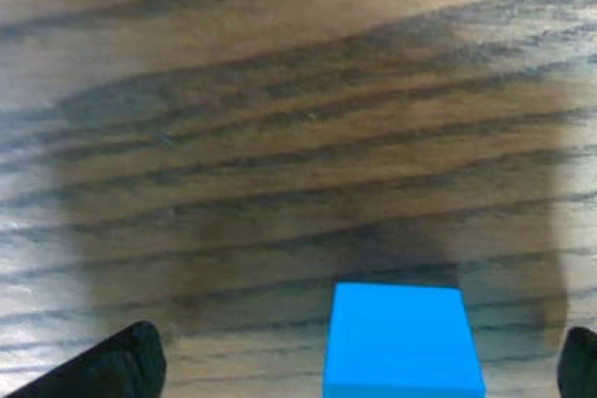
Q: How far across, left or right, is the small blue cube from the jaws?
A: Right 0.7 cm
